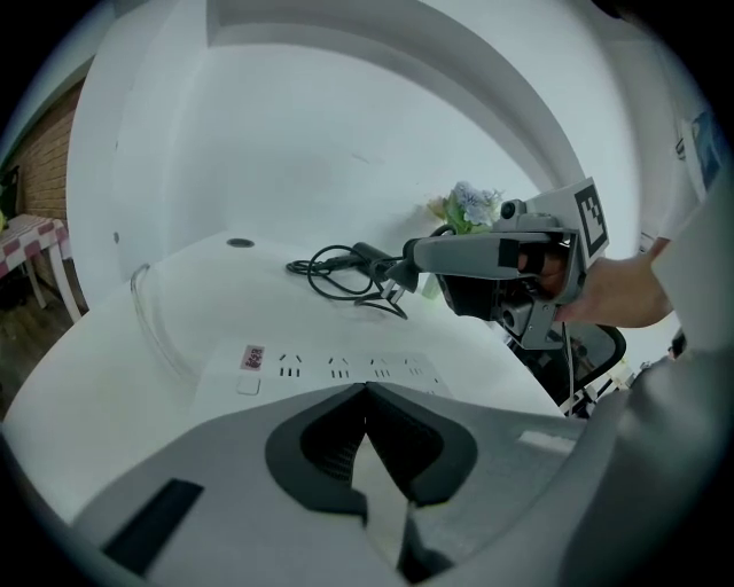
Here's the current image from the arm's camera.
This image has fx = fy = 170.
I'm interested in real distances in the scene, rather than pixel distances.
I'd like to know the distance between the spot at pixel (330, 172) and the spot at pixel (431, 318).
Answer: 45.3cm
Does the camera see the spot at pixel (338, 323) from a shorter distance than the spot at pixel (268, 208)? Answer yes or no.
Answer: Yes
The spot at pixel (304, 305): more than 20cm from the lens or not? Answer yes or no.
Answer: Yes
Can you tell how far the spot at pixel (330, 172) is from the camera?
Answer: 40.2cm
